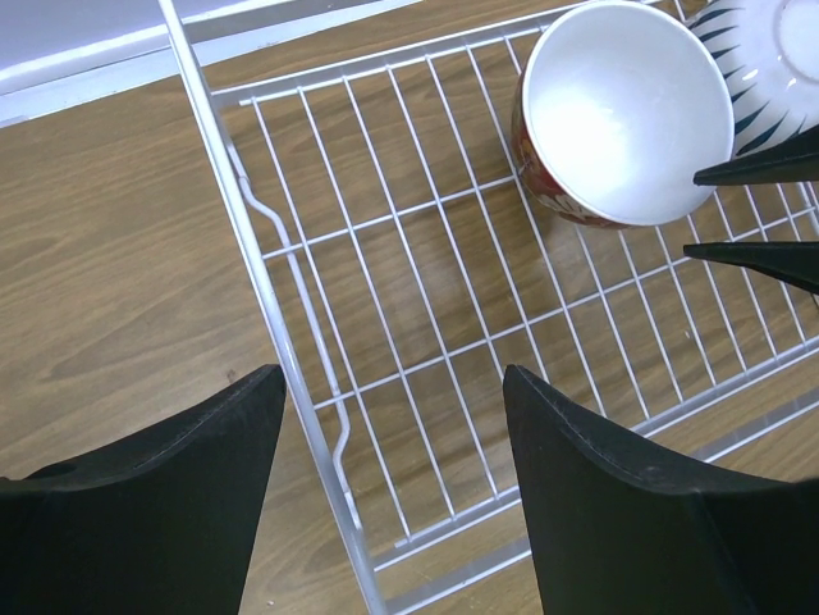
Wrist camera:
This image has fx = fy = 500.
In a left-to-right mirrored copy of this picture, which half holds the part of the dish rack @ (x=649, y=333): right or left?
left

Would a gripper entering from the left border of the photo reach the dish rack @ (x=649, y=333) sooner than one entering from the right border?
no

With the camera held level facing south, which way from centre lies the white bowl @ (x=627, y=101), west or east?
west

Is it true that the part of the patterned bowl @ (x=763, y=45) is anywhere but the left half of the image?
yes

